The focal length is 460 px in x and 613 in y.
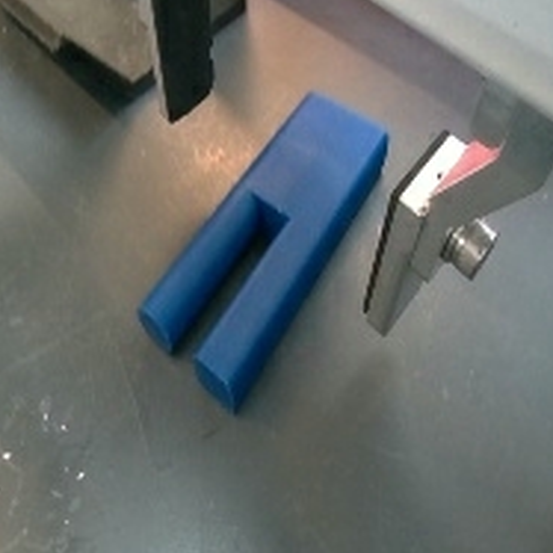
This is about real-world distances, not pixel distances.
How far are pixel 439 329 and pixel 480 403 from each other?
22 mm

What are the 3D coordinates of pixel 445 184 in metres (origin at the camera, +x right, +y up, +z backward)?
(0.037, 0.015, -0.104)

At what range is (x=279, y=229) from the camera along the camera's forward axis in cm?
16.5

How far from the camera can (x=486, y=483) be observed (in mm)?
134

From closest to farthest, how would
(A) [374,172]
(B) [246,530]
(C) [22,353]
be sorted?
(B) [246,530], (C) [22,353], (A) [374,172]

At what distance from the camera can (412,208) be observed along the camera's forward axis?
10.9cm

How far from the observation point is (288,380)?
0.148 metres

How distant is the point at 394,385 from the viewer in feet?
0.484

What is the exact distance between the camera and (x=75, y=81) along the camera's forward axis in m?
0.218

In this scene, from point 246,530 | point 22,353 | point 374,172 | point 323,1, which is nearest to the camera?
point 246,530

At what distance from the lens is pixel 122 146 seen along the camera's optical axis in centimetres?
19.7

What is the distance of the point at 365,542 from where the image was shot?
12.6 cm

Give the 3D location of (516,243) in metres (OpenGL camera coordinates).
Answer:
(0.089, 0.009, -0.174)

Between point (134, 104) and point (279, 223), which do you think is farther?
point (134, 104)

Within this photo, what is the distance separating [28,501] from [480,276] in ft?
0.515

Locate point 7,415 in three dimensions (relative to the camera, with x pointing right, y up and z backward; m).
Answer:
(-0.085, -0.033, -0.140)

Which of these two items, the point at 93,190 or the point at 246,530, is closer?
the point at 246,530

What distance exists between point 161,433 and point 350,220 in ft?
0.289

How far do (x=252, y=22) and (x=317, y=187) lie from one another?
110 mm

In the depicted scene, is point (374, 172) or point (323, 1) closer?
point (374, 172)

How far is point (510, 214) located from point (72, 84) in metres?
0.198

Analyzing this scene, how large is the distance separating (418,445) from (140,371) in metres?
0.088

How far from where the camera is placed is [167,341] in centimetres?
14.4
